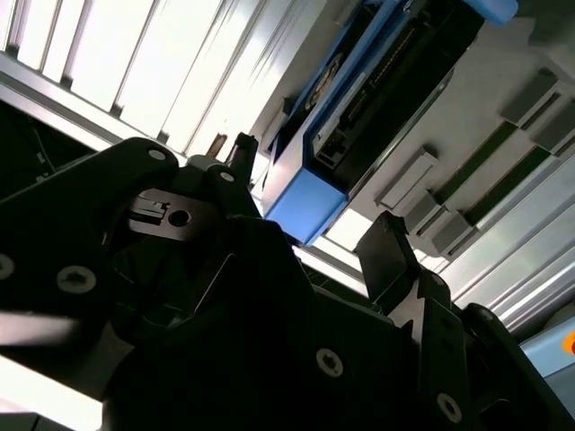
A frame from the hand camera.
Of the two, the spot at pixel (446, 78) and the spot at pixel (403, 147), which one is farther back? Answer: the spot at pixel (403, 147)
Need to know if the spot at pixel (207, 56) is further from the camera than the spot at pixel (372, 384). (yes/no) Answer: yes
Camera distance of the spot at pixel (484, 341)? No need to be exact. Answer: 10 cm
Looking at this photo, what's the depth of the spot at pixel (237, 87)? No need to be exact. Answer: 26 cm
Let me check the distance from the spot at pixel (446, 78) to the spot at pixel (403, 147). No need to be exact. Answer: 16 cm
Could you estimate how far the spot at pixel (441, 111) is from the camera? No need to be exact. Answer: 26 cm
